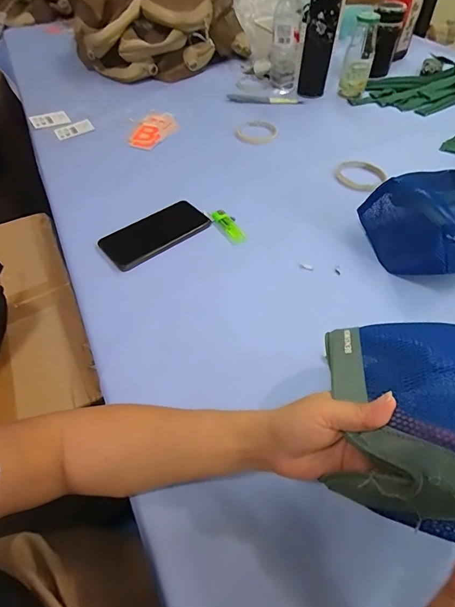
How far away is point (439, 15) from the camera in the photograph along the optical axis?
1776 millimetres

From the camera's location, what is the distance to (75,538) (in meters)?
0.441

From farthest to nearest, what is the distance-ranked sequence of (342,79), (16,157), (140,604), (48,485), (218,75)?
(16,157)
(218,75)
(342,79)
(140,604)
(48,485)

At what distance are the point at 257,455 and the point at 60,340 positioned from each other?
1.080 feet

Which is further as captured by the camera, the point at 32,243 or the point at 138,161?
the point at 138,161

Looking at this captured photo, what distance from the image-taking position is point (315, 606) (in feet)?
0.964

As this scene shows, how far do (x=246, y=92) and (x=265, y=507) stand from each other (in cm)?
93.7

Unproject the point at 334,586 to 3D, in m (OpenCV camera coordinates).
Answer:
(0.081, 0.216, 0.297)

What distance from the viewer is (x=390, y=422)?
0.894 feet

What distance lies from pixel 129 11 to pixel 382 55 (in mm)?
660

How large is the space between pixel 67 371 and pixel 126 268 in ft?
0.523

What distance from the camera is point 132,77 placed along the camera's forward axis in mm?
942

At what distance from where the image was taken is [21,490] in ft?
0.993

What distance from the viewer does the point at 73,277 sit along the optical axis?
0.564 metres

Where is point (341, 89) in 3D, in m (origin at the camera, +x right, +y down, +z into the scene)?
(0.276, -0.523, 0.893)

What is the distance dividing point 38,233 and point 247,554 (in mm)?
570

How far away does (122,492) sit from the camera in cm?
33.8

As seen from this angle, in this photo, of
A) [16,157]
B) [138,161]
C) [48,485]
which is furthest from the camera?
[16,157]

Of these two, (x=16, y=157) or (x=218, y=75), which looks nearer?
(x=218, y=75)

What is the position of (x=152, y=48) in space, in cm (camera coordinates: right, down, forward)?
(-19.2, -64.7, 91.0)

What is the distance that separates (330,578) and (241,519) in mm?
79

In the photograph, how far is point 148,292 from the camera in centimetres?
51.7
